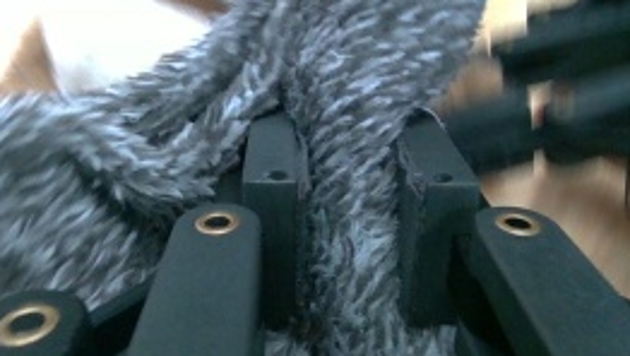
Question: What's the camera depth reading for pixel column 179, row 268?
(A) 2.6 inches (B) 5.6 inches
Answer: A

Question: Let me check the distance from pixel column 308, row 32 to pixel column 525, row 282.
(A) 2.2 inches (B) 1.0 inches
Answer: A

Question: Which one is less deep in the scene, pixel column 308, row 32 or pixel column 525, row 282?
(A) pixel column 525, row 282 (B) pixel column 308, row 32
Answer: A

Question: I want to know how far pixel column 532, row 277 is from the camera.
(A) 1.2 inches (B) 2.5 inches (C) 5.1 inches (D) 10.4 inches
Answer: B

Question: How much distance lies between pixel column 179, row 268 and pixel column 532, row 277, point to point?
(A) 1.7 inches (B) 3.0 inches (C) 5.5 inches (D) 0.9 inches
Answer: A

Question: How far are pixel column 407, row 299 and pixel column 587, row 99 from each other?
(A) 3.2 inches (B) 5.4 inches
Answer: A

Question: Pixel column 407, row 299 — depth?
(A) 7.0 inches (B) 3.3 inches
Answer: B

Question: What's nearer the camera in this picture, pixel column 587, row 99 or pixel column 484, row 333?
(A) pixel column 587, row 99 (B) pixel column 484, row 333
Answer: B

